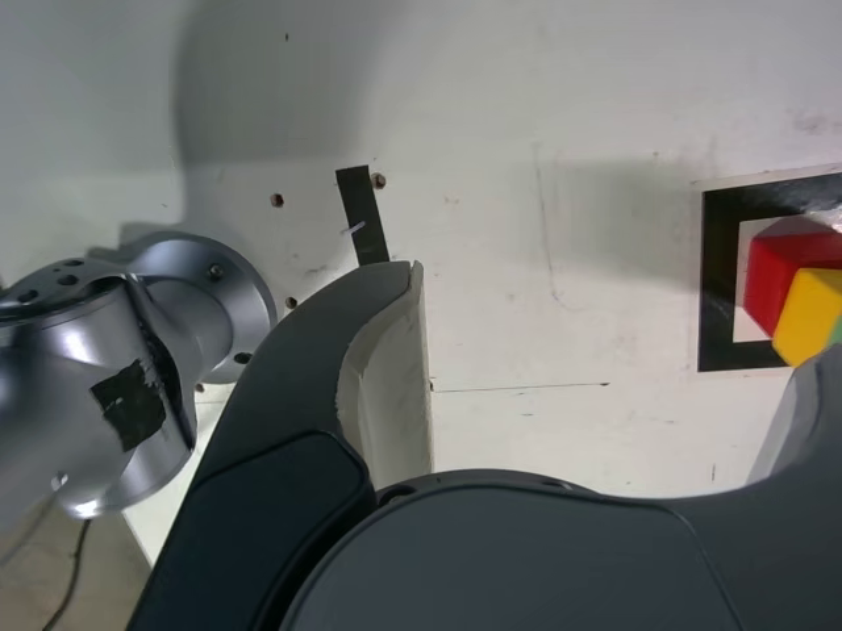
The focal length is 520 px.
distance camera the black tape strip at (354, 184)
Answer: The camera is 11.6 in from the black tape strip at (354, 184).
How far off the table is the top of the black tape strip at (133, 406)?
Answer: It reaches 4.6 in.
